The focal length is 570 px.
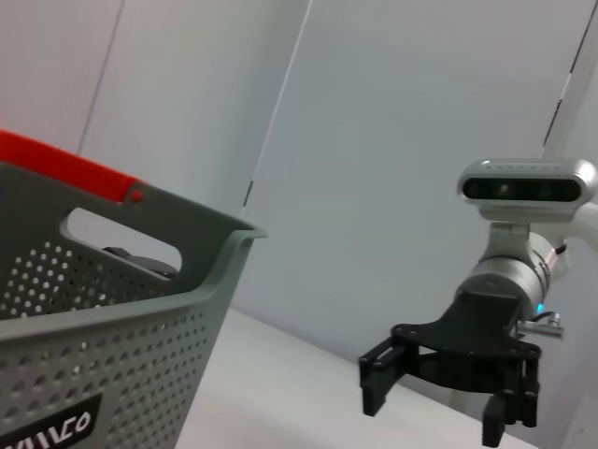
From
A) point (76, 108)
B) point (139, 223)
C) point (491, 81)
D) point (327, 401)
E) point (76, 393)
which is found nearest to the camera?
point (76, 393)

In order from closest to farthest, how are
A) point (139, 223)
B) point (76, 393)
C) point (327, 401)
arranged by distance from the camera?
point (76, 393) → point (139, 223) → point (327, 401)

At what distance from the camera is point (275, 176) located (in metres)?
0.898

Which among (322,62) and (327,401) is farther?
(322,62)

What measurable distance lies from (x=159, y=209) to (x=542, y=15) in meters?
0.649

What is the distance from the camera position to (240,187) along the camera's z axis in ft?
2.894

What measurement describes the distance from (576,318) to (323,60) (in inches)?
20.59

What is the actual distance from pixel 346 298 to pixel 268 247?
0.146 meters

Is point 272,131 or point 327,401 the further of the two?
point 272,131

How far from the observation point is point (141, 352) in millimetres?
279

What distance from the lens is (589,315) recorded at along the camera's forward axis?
2.615ft

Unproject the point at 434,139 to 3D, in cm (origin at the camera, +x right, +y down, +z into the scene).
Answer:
(20.7, -12.9, 83.7)

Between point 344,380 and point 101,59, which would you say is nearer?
point 101,59

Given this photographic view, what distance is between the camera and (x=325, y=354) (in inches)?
32.78

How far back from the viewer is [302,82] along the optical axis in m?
0.890

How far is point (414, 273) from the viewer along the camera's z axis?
33.09 inches

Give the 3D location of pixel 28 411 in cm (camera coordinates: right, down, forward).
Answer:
(-10.0, 6.9, 21.8)

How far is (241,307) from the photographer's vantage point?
2.981 ft

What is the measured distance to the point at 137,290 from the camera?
0.437 meters

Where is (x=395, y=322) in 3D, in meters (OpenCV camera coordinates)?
(0.153, 0.140, 0.846)

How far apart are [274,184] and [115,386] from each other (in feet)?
2.129

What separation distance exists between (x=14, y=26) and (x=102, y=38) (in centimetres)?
9.6

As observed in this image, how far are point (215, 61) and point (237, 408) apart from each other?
1.371ft
